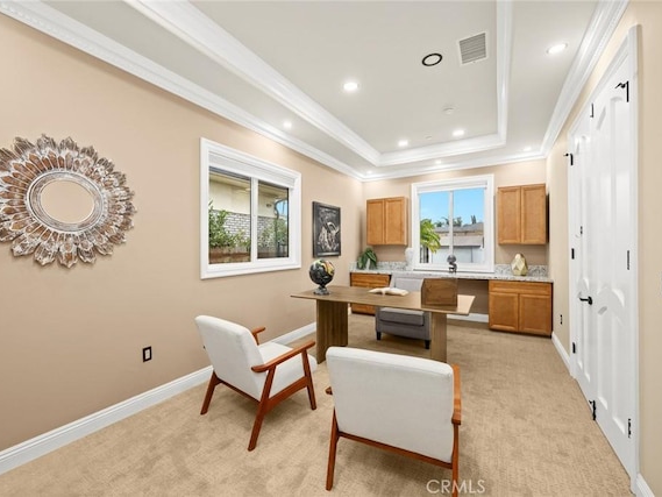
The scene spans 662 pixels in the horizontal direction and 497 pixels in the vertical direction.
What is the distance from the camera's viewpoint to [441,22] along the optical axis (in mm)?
2275

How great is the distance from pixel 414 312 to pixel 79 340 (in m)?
3.27

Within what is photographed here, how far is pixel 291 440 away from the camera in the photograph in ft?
6.65

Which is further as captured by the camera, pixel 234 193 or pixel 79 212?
pixel 234 193

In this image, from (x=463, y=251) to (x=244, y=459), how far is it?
486 cm

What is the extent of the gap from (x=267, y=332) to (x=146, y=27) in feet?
10.1

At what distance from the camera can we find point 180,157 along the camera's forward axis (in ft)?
8.91

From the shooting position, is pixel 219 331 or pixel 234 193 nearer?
pixel 219 331

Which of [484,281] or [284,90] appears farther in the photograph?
[484,281]

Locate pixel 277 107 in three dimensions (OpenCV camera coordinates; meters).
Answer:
(-0.58, -1.51, 3.21)

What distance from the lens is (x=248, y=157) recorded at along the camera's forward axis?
3434 millimetres

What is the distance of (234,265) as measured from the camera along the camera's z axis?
3331 mm

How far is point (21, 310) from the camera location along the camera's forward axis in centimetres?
179

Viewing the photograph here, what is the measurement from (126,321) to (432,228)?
5.06 meters

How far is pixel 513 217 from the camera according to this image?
15.6ft

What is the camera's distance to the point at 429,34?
2.40 m

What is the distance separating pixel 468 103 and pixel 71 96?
375 centimetres

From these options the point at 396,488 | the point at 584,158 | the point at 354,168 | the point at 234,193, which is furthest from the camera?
the point at 354,168

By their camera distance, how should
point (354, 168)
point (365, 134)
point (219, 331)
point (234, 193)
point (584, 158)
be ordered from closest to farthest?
point (219, 331) → point (584, 158) → point (234, 193) → point (365, 134) → point (354, 168)

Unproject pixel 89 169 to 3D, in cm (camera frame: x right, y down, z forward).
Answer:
(-172, -56, 207)

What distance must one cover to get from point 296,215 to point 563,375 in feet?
11.5

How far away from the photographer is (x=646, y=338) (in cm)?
155

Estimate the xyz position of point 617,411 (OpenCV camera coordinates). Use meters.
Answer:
(1.75, 1.00, 1.92)
